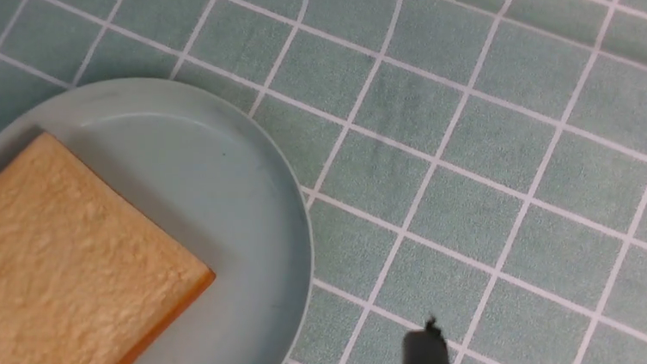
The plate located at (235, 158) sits 15.7 inches from the camera.
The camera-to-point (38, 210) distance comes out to 14.6 inches.
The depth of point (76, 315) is 13.9 inches.
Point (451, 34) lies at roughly 15.5 inches from the camera.
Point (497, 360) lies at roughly 14.2 inches from the camera.
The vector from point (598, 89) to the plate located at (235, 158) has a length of 7.1 inches.
